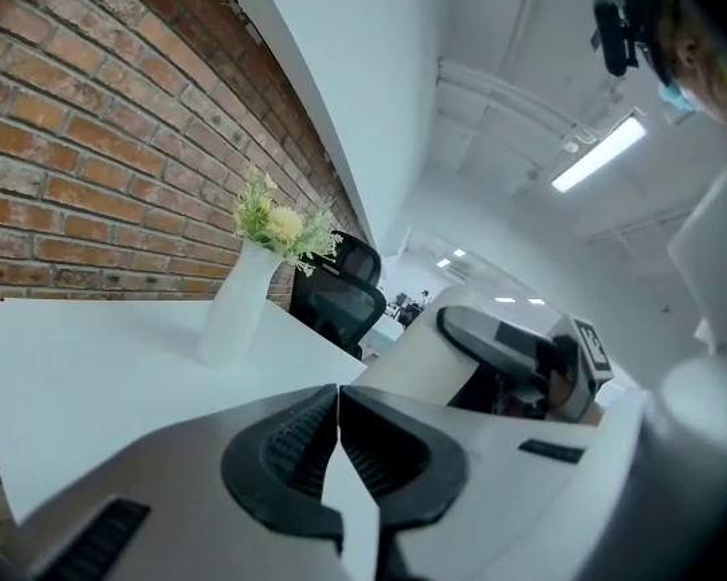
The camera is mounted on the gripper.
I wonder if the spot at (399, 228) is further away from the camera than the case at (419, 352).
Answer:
yes
